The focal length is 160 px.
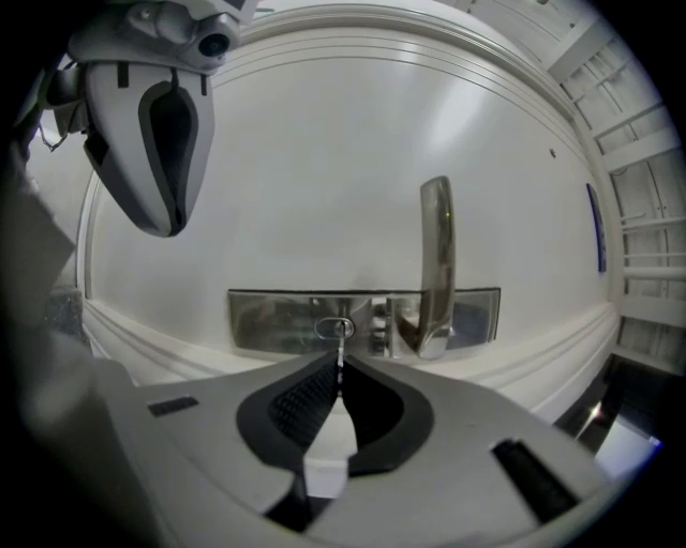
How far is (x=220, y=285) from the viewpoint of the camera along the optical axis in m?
0.165

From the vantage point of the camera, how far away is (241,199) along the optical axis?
0.536 feet

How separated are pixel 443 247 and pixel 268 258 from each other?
16.0cm

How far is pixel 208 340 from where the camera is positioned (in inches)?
6.41

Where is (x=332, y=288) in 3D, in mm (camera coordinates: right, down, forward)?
(-10, 17, 162)

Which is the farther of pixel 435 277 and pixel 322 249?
pixel 322 249

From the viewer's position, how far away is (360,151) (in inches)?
6.24

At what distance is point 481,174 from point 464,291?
0.512 feet

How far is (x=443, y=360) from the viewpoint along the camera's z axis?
146 mm

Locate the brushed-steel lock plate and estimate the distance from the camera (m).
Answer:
(268, 320), 0.153 m

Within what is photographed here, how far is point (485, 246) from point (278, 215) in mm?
241

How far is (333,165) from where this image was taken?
6.29 inches

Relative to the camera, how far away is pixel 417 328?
11.2 cm

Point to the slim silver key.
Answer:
[340, 349]

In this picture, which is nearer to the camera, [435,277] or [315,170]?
[435,277]

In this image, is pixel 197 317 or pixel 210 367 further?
pixel 197 317

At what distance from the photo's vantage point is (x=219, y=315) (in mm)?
165

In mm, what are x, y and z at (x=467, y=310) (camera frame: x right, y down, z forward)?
(137, 43, 149)

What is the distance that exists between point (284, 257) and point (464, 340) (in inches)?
8.59
